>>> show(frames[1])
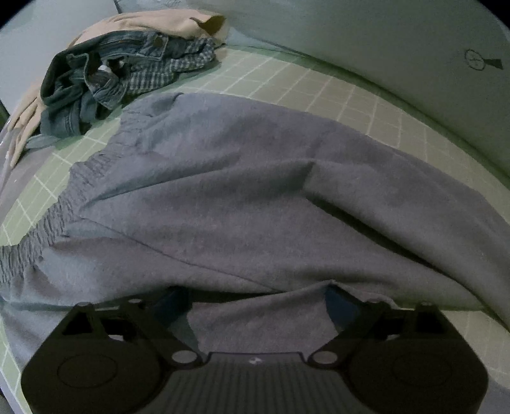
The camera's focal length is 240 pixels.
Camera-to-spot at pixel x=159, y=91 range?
The depth is 294 mm.

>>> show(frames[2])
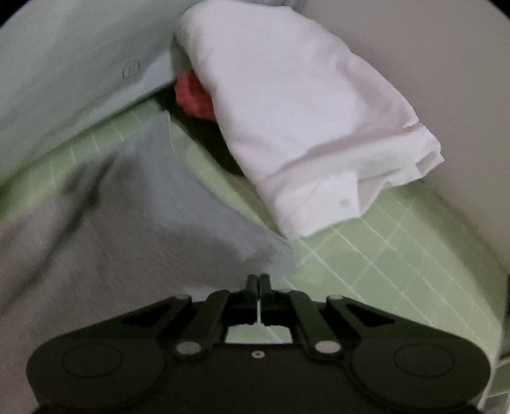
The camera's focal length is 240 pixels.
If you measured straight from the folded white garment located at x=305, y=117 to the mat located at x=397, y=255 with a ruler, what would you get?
About 171 mm, straight-line.

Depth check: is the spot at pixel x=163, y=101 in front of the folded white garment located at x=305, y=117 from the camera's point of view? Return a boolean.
false

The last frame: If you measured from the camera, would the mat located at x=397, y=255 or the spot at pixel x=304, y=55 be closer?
Closer: the mat located at x=397, y=255

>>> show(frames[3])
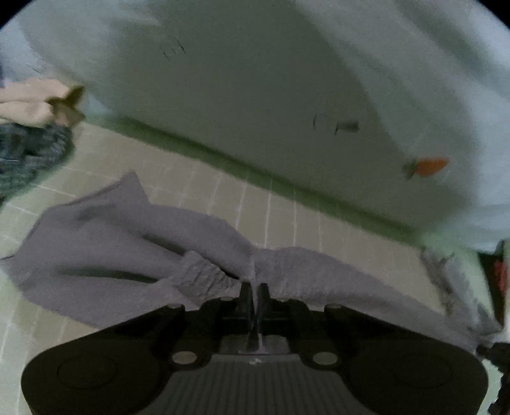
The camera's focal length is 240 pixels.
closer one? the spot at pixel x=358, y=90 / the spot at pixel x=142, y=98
The nearer one is the spot at pixel x=358, y=90.

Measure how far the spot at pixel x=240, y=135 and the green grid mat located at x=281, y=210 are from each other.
Somewhere around 117 mm.

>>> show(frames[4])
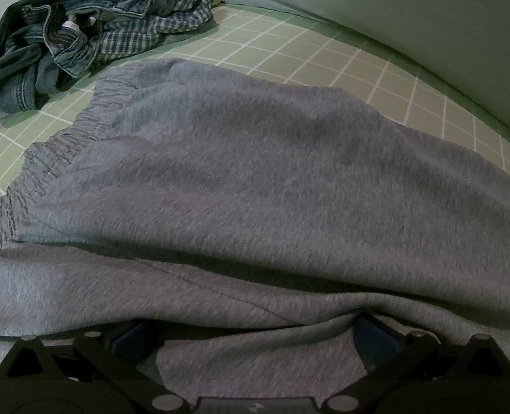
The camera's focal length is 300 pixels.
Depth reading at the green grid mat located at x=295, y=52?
It's 305 mm away.

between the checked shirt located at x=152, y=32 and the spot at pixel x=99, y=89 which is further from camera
The checked shirt located at x=152, y=32 is deeper.

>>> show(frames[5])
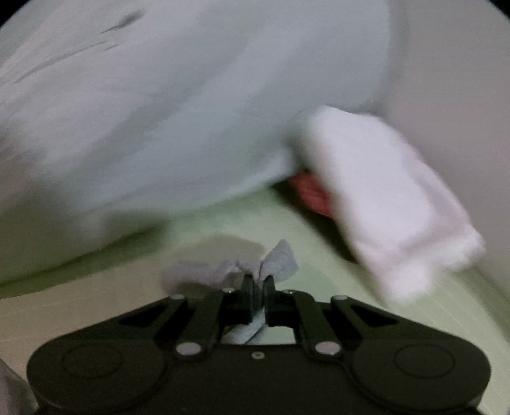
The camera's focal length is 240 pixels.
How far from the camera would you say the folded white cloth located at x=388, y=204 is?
I'd say 318 mm.

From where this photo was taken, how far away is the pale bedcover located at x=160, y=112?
223 mm or so.

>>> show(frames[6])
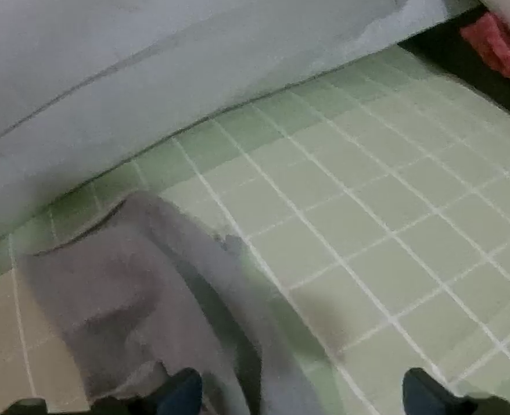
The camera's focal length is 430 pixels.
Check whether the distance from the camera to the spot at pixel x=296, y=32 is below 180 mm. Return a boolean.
false

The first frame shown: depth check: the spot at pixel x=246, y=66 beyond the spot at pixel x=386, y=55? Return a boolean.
true

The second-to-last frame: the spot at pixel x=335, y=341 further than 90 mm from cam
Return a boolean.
false

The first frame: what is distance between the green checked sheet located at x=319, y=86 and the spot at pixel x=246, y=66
Approximately 129 mm.

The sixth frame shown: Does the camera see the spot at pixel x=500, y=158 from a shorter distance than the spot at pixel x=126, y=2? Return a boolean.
false

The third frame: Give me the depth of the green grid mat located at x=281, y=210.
Depth: 321 mm.

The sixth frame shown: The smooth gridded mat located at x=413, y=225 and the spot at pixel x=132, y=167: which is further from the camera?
That would be the spot at pixel x=132, y=167.

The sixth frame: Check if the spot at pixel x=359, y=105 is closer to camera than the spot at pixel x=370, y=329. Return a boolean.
false

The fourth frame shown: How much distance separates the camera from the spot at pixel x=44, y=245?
Somewhere near 144 mm.

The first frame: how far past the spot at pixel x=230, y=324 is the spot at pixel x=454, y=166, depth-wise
The spot at pixel x=454, y=166 is farther by 88 mm.

